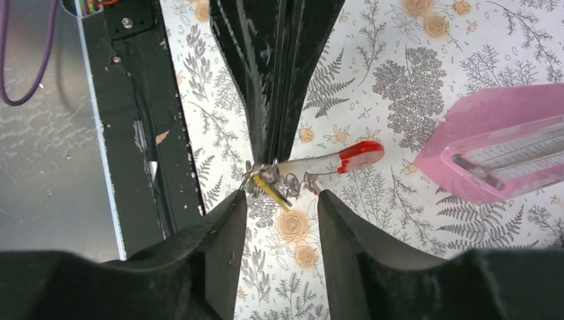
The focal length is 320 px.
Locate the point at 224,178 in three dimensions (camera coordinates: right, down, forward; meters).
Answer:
(-0.077, 0.024, 0.423)

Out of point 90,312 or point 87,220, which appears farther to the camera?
point 87,220

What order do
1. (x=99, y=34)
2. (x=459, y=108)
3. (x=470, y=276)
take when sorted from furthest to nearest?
1. (x=99, y=34)
2. (x=459, y=108)
3. (x=470, y=276)

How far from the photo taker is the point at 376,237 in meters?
0.089

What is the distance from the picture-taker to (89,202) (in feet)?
1.466

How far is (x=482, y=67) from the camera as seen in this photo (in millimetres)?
386

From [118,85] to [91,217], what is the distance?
0.190 m

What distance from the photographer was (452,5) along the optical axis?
15.58 inches

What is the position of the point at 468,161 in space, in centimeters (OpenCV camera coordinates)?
(18.7, 0.2, 31.6)

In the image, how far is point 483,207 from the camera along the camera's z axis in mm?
374

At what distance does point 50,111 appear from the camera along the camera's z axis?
1.532ft

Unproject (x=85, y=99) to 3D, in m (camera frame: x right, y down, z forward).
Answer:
(-0.286, -0.088, 0.460)

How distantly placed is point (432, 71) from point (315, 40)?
0.334m

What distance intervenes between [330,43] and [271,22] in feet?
1.075

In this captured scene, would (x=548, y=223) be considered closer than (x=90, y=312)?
No

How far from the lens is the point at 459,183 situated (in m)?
0.346

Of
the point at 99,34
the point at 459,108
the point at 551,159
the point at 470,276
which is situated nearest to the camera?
the point at 470,276

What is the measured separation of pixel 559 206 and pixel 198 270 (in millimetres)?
450

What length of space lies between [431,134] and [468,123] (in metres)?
0.078

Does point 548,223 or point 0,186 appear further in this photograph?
point 0,186

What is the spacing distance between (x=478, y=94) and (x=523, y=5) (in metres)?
0.150

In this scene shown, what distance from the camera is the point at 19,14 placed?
489mm

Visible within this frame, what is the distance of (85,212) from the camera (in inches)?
17.58
